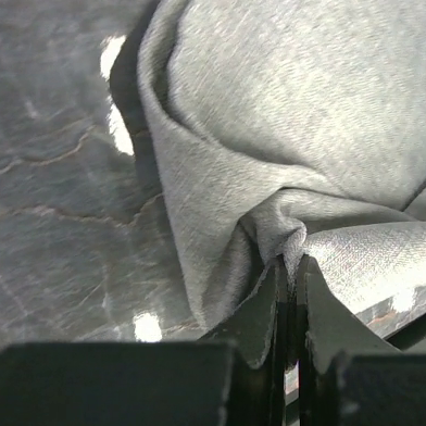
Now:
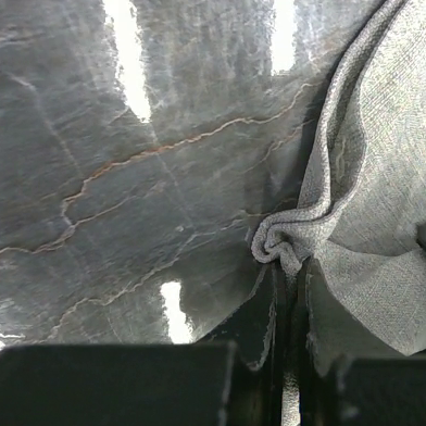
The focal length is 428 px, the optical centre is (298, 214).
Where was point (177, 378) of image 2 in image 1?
on the gripper
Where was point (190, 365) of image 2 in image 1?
on the gripper
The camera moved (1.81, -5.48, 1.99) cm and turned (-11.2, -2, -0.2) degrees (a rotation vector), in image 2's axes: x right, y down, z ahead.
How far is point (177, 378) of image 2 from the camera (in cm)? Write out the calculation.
In image 1: it moves with the camera, so can't triangulate
Depth by eye ~ 3.3 cm
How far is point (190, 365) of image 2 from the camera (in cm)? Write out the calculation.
In image 1: it moves with the camera, so can't triangulate
Depth by eye ~ 3.3 cm
